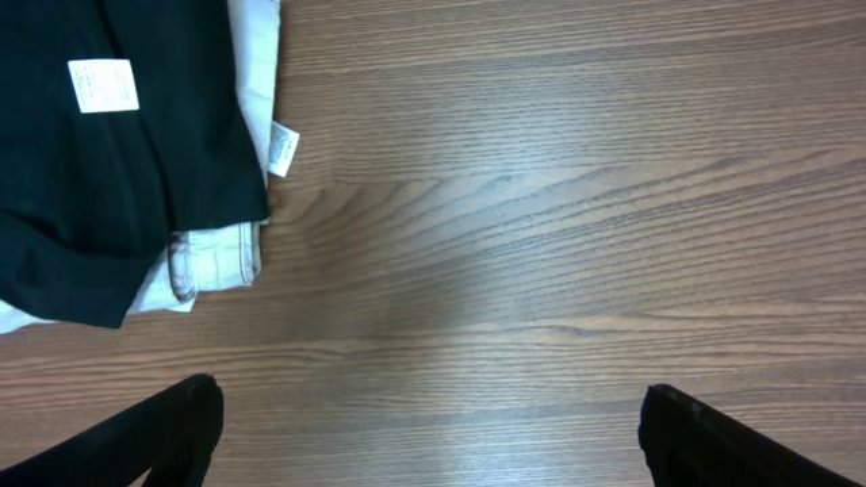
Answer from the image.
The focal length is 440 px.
the small white label at (103, 81) relative to the jaws, all three axes please
Report lengths in centimetres. Answer: left by 17.5; up by 4.9; forward by 17.4
how far left or right do the fingers have to go to be in line with the cloth at (209, 263)
Report lengths in centimetres. Answer: left by 14.9
What's the depth of the cloth at (209, 263) in this frame? Report lengths in centimetres. Answer: 28.9
